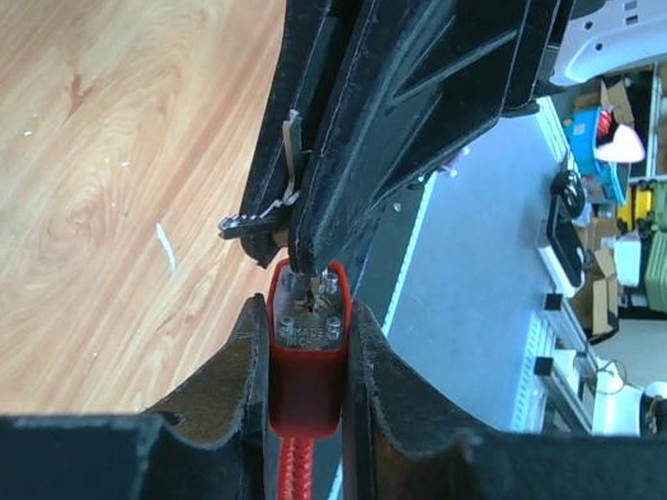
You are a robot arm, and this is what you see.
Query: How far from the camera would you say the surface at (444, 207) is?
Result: I'd say 23.9 in.
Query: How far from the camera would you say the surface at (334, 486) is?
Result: I'd say 17.0 in.
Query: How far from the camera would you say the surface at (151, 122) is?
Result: I'd say 12.7 in.
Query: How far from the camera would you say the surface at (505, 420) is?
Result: I'd say 28.6 in.
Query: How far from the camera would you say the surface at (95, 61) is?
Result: I'd say 11.6 in.
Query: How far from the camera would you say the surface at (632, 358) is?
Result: I'd say 149.7 in.
